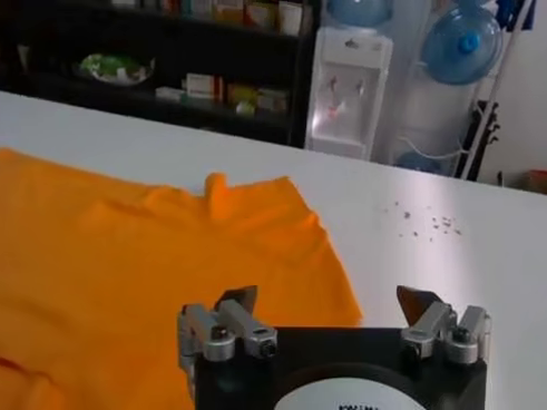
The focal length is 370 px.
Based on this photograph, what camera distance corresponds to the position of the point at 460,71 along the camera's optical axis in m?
1.276

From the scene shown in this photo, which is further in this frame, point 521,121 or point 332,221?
point 521,121

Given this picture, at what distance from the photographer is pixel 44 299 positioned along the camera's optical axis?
1.108 ft

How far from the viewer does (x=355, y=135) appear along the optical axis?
158.1cm

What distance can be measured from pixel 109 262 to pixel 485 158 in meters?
1.949

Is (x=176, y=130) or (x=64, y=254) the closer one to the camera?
(x=64, y=254)

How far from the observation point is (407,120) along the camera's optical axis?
1.788 meters

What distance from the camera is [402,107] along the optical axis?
172.2 centimetres

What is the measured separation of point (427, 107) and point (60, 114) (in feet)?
5.189

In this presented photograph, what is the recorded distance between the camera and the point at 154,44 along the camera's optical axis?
195.8 centimetres

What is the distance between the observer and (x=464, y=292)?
14.51 inches

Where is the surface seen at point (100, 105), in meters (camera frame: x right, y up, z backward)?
(-0.995, 0.578, -2.224)

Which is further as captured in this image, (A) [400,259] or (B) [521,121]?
(B) [521,121]

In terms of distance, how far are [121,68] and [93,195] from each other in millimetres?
1570

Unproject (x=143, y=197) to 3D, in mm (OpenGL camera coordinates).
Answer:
(-162, 9, -475)

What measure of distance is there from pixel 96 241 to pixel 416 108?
1.706 meters

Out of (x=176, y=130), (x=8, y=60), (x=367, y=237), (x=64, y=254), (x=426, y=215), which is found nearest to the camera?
(x=64, y=254)

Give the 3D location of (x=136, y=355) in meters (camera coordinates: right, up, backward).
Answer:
(-0.105, -0.117, -0.293)

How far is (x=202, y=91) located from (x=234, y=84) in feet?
0.554

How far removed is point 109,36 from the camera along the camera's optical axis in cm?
200.7

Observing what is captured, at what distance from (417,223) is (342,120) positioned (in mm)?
1166

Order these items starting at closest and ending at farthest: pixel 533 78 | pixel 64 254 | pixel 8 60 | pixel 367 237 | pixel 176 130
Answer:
pixel 64 254 < pixel 367 237 < pixel 176 130 < pixel 533 78 < pixel 8 60

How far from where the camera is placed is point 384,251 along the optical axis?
42.1 cm
